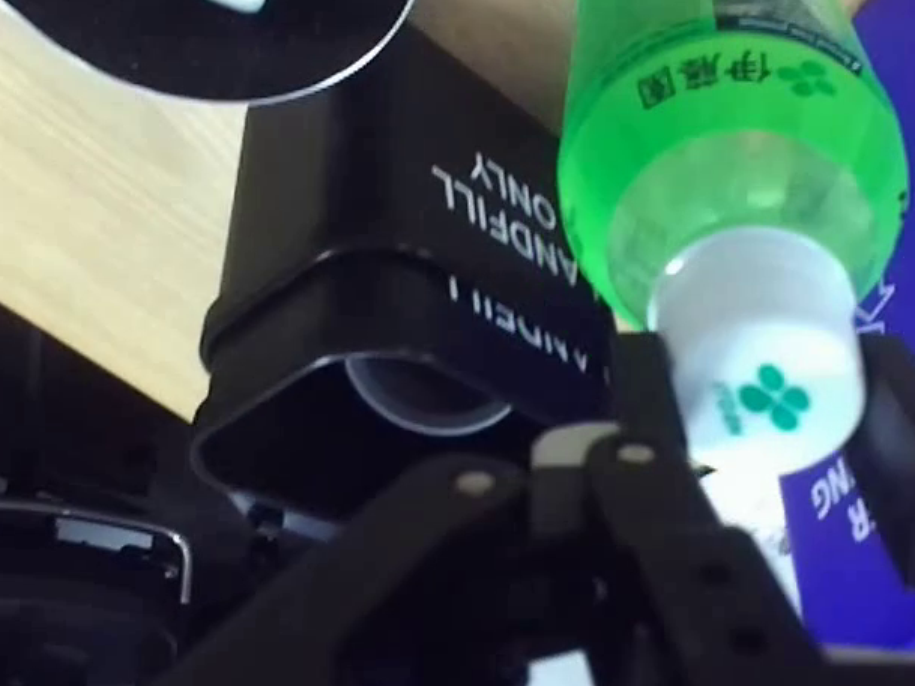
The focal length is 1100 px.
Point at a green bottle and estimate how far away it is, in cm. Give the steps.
Position in the image: (730, 132)
Edge pixels: (562, 140), (907, 178)
Apparent size = √((907 - 562)² + (178 - 140)²) = 347 px
True size ≈ 6.2 cm
Depth = focal length × true size / apparent size = 1100 × 6.2 / 347 = 19.7 cm
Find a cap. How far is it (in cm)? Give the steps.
Position in the image: (751, 302)
Edge pixels: (726, 230), (804, 468)
Apparent size = √((804 - 726)² + (468 - 230)²) = 250 px
True size ≈ 3.8 cm
Depth = focal length × true size / apparent size = 1100 × 3.8 / 250 = 16.7 cm
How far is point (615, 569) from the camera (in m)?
0.110
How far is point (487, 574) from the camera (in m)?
0.113
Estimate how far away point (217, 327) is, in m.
0.440
